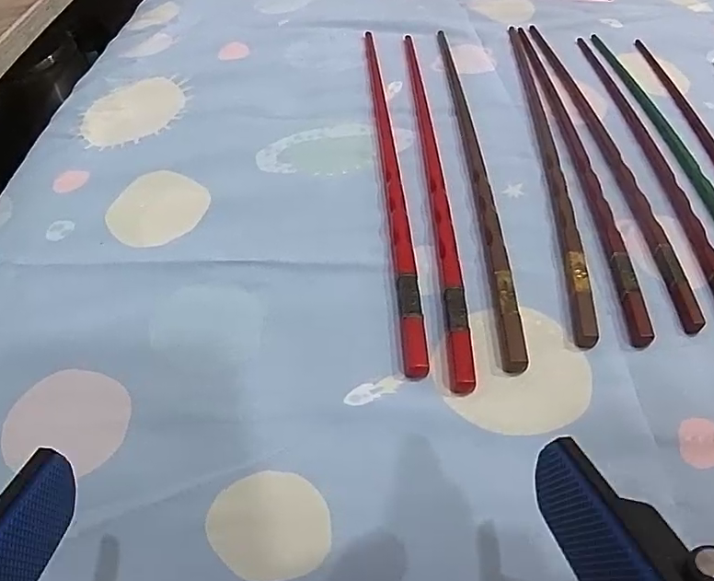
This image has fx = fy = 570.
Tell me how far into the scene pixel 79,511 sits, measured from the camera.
It's roughly 15.0 cm from the lens.
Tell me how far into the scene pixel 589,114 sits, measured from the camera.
It's roughly 26.9 cm from the lens.
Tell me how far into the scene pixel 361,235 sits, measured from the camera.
It's roughly 22.3 cm from the lens.
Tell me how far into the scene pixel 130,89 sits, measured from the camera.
It's roughly 30.7 cm from the lens.
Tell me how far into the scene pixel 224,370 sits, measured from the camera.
It's roughly 18.4 cm from the lens.
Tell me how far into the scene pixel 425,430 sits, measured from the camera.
It's roughly 16.9 cm from the lens.
